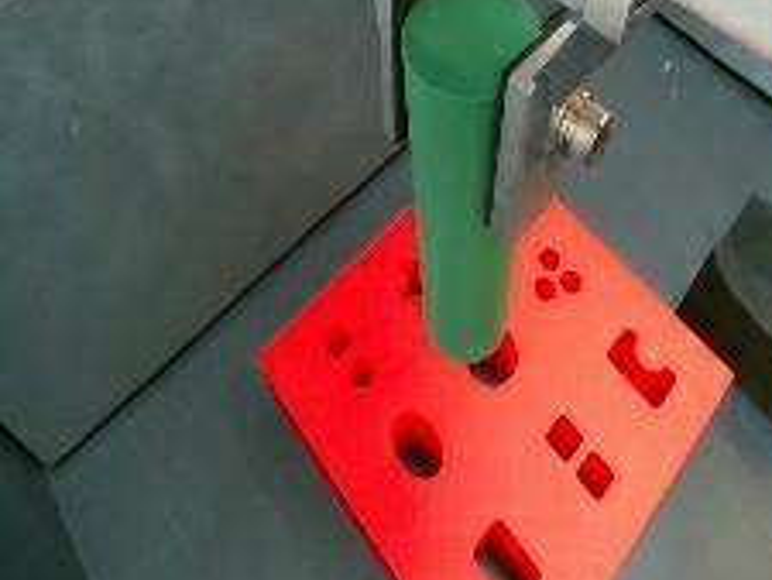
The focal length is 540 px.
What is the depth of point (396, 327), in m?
0.371
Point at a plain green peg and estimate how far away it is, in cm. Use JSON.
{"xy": [458, 187], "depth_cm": 13.4}
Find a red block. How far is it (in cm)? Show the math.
Pixel: (344, 392)
Edge pixels: (375, 552), (642, 285)
Apparent span = √((642 - 375)² + (552 - 285)²) = 378 px
Real span ≈ 22.9 cm
Distance = focal length · real span / apparent span = 540 · 22.9 / 378 = 32.7 cm
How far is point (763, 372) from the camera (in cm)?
38.3
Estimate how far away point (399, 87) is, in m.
0.140
